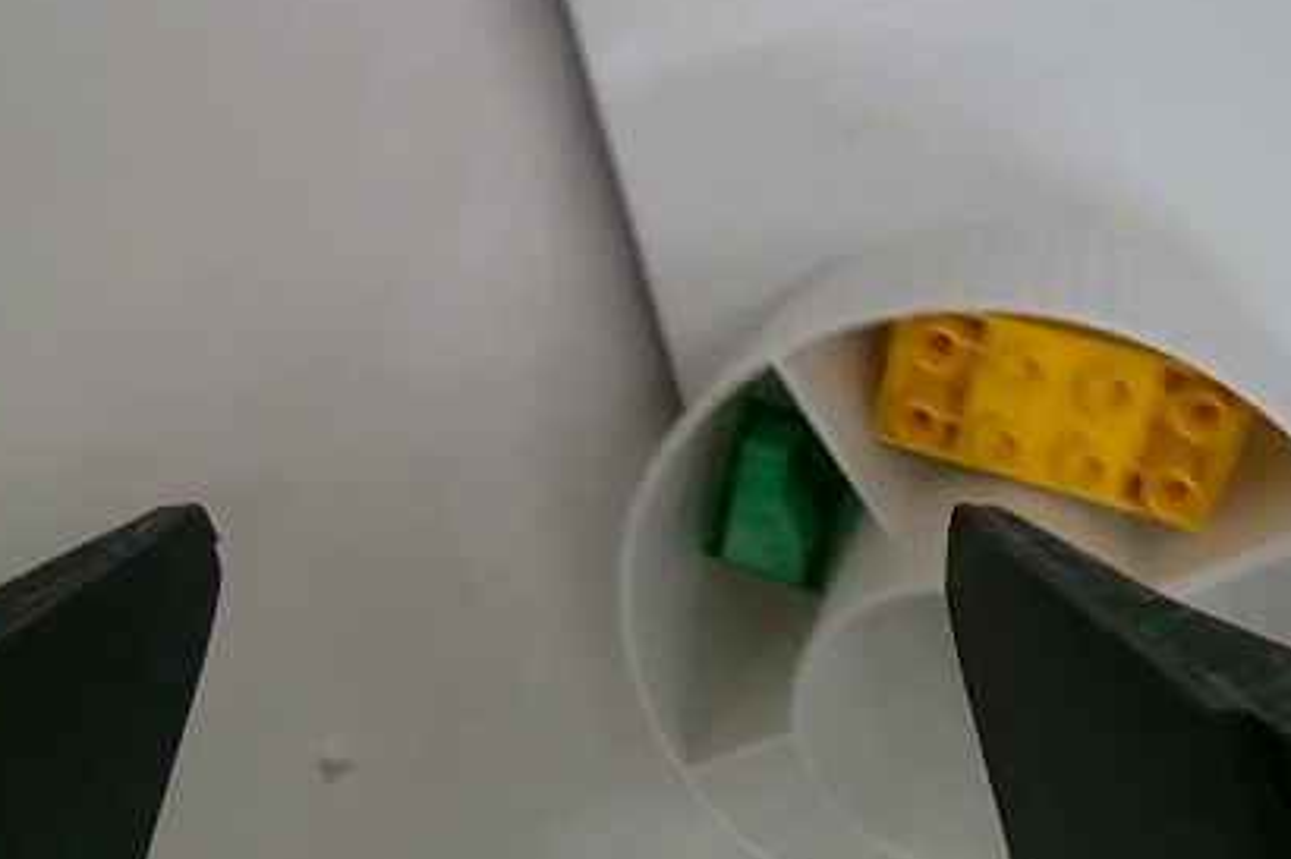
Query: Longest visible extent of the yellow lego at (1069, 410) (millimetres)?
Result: approximately 63 mm
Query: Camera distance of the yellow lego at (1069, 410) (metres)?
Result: approximately 0.221 m
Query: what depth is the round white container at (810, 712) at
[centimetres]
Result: approximately 23.1 cm
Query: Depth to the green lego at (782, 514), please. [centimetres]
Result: approximately 26.8 cm
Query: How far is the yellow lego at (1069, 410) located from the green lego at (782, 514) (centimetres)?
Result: approximately 6.9 cm
